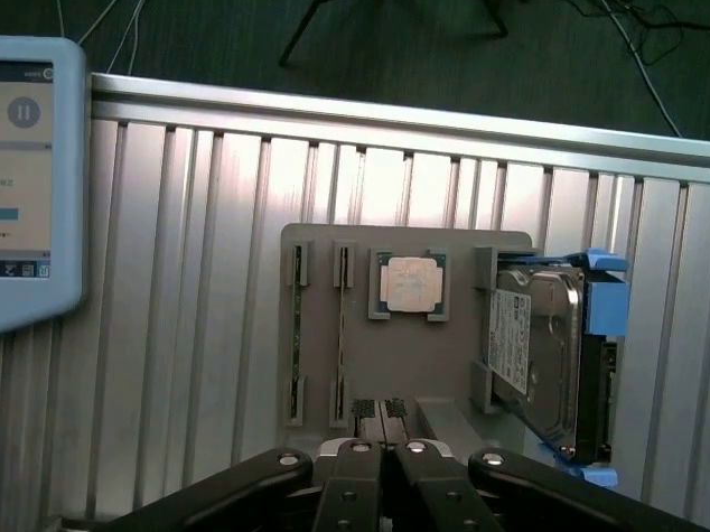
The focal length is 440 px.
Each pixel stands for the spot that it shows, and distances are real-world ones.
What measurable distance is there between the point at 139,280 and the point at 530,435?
1.168 feet

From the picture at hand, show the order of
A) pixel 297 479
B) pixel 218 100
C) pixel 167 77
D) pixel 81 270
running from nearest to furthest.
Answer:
1. pixel 297 479
2. pixel 81 270
3. pixel 218 100
4. pixel 167 77

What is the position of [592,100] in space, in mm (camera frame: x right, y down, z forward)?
(650, -453, 1198)

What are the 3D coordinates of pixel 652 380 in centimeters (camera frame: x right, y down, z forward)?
(25.8, 9.9, 37.8)

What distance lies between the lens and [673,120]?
47.61 inches

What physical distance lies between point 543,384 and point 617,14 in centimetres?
136.5

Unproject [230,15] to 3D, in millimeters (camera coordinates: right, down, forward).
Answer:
(-334, -672, 1178)

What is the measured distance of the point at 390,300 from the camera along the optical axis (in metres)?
0.35

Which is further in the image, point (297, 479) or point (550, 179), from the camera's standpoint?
point (550, 179)

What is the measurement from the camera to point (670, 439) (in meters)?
0.38

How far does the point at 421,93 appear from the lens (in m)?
1.18

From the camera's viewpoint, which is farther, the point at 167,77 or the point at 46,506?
the point at 167,77

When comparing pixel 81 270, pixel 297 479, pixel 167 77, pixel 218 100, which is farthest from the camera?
pixel 167 77

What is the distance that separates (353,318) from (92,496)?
26.9cm

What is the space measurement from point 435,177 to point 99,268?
0.952 feet

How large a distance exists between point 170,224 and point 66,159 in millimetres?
87

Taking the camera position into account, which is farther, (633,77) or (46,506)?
(633,77)

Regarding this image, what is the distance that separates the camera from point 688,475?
1.247 feet

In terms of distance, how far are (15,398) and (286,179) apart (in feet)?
0.96

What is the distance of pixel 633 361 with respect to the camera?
0.38m

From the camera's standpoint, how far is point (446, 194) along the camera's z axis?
1.219 ft

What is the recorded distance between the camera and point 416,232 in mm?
364

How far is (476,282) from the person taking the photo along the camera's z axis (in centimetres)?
36.1
